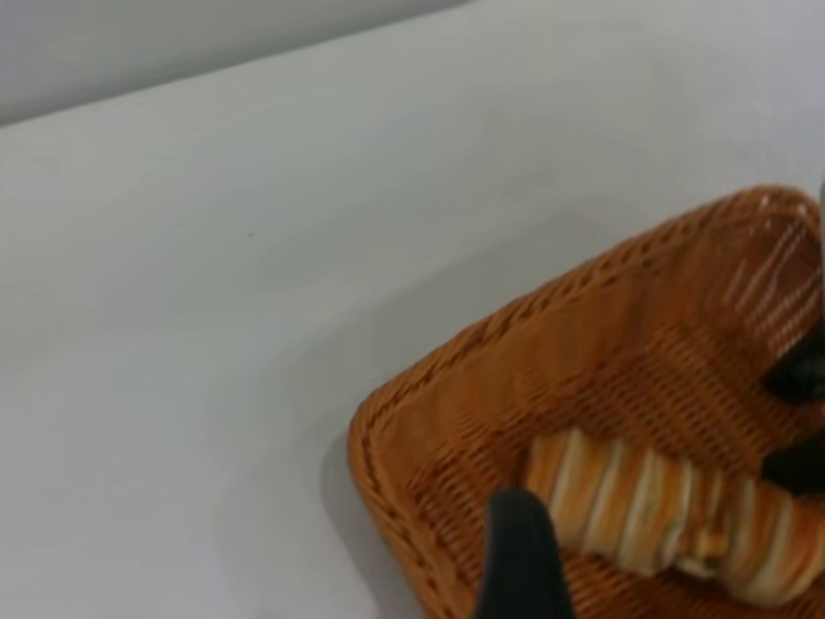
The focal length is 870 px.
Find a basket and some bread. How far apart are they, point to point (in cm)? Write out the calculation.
Basket: pixel (411, 469), depth ≈ 47.2 cm
Bread: pixel (653, 499), depth ≈ 43.6 cm
Offset across the image ≈ 11.9 cm
Depth offset = 47.2 - 43.6 = 3.6 cm
Straight-line distance = √(offset across the image² + depth offset²) = √(11.9² + 3.6²) = 12.4 cm
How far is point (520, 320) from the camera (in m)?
0.444
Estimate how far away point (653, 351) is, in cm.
52.8
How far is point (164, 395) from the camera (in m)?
0.499
